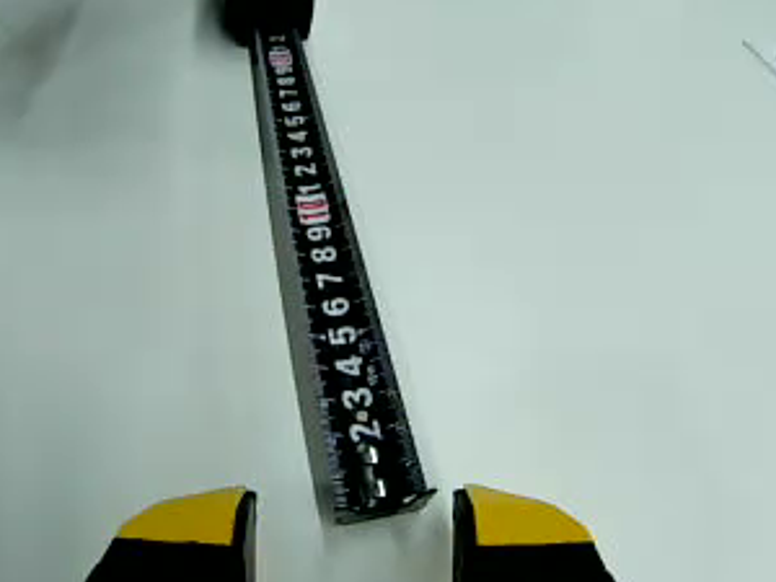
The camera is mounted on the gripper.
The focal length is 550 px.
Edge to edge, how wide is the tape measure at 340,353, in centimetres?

2.7 cm.

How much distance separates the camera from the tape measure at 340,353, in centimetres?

15.0 cm.

